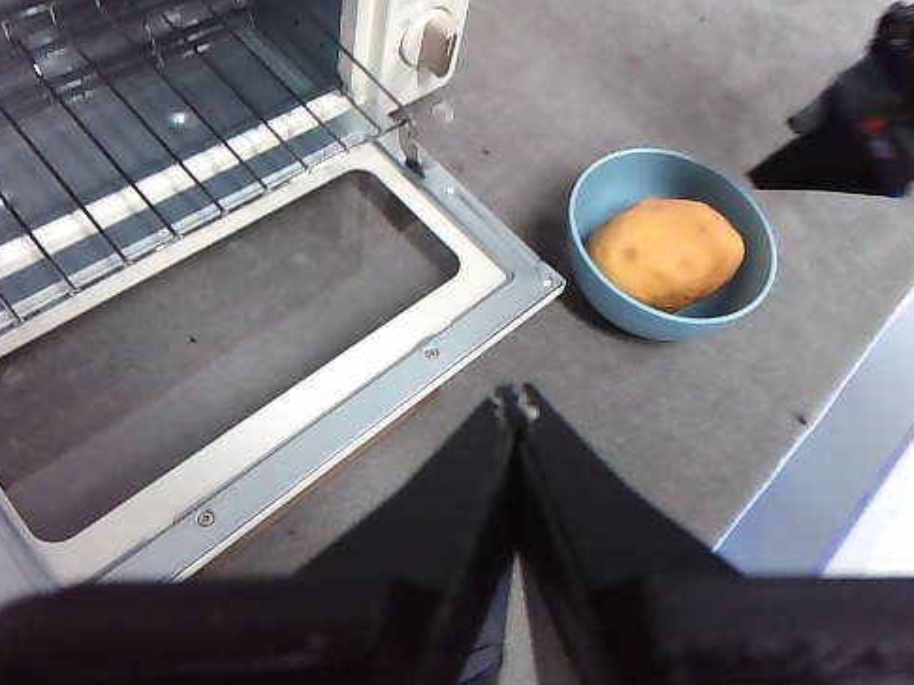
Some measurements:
Jaw opening for the potato?
A. 7.3 centimeters B. 1.8 centimeters C. 3.7 centimeters
=> A. 7.3 centimeters
What's the depth to the blue bowl?
A. 18.6 centimeters B. 11.2 centimeters C. 31.0 centimeters D. 51.5 centimeters
=> D. 51.5 centimeters
What's the depth of the potato in this frame?
A. 177.3 centimeters B. 47.1 centimeters C. 91.4 centimeters
=> B. 47.1 centimeters
